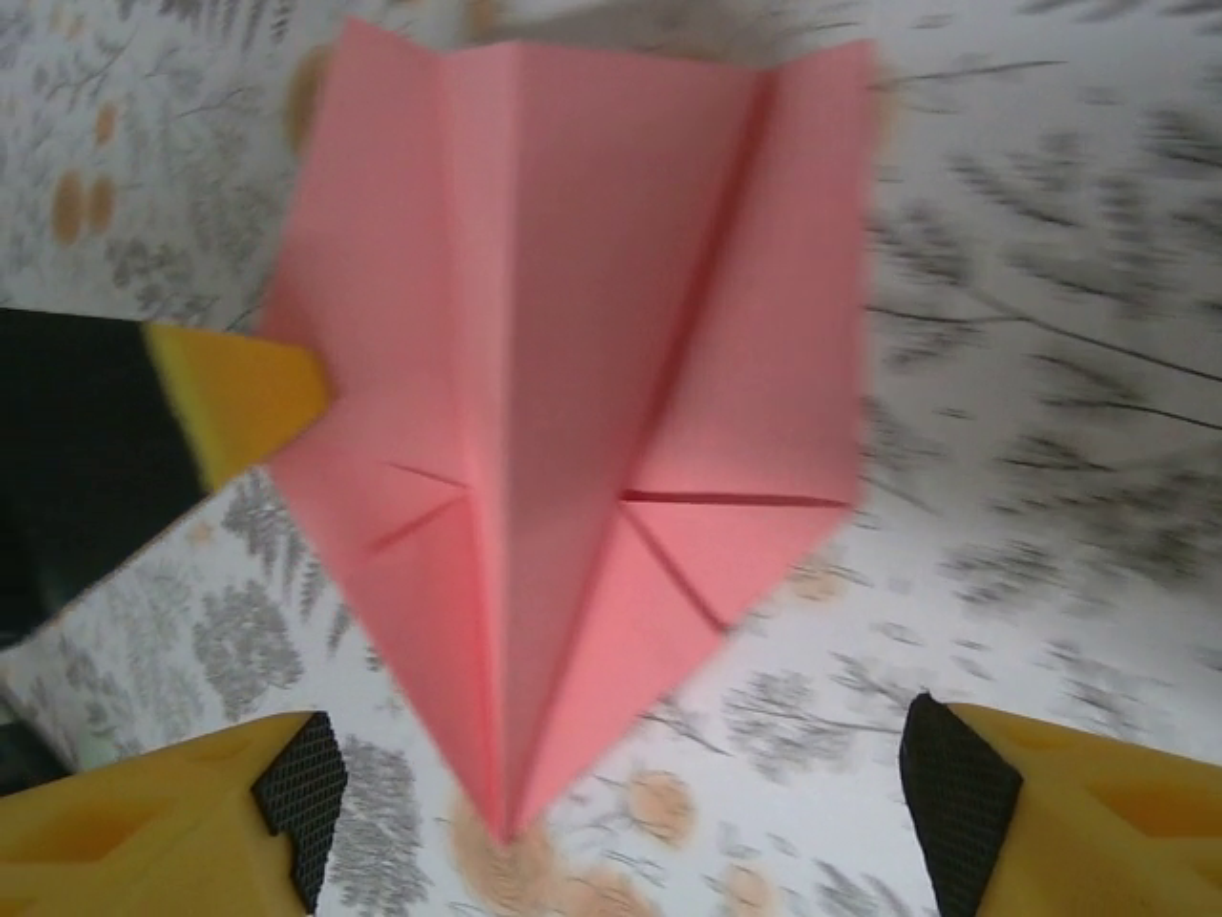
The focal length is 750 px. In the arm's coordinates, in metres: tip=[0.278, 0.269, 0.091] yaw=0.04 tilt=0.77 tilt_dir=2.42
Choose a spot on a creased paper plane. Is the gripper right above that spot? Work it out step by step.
Creased paper plane: pixel (554, 421)
Spot straight below the gripper: (835, 642)
Error right in the picture ≈ -0.054 m
Error up in the picture ≈ 0.049 m
Picture right, in the arm's axes = (cos(yaw), sin(yaw)) = (cos(0.04), sin(0.04)) = (0.999, 0.040)
Picture up, in the arm's axes = (-sin(yaw), cos(yaw)) = (-0.040, 0.999)
Move = error right · picture right + error up · picture up = -0.054 · (0.999, 0.040) + 0.049 · (-0.040, 0.999) = (-0.056, 0.047) m
Target = tip + move = (0.278, 0.269) + (-0.056, 0.047) = (0.222, 0.316) m
Length of the move = √((-0.056)² + 0.047²) = 0.073 m
Lined up (within 0.02 m)? 0.073 ≥ 0.02, so no
